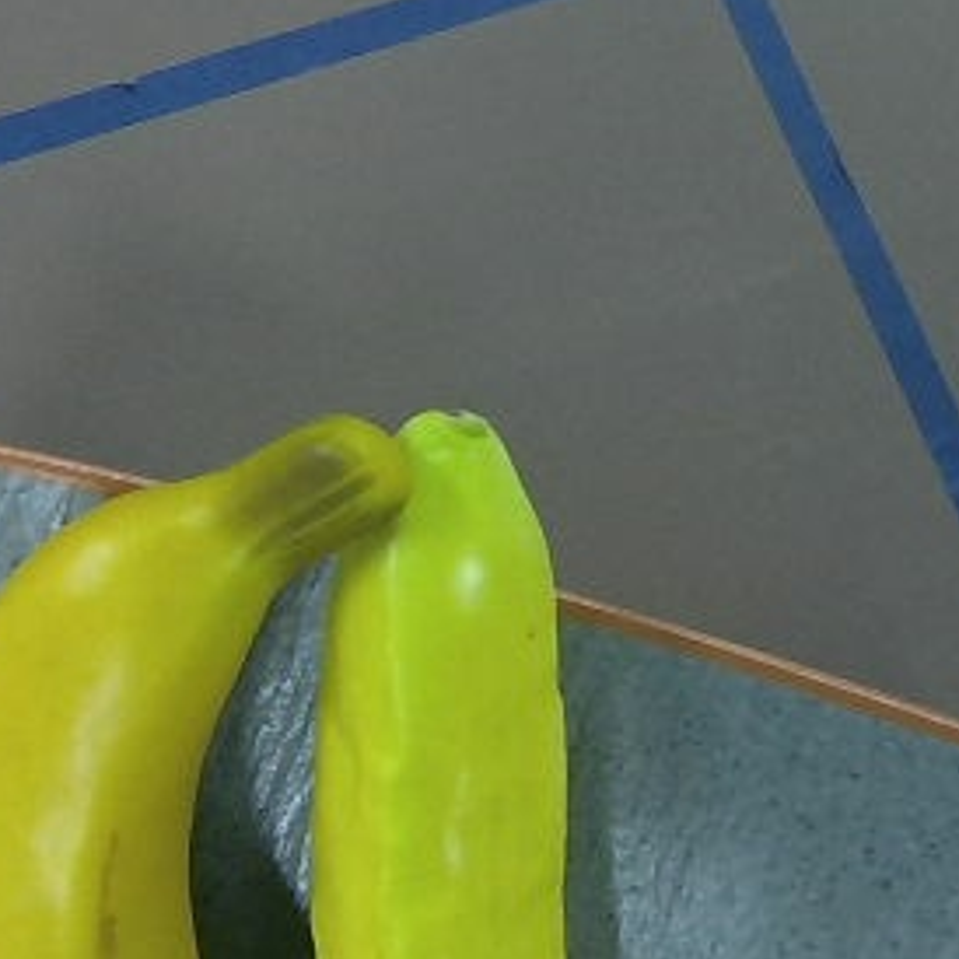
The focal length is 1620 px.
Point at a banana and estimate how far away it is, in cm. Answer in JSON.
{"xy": [439, 754], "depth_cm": 23.4}
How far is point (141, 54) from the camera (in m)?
0.35
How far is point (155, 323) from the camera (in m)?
0.33
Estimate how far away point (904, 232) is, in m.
0.36
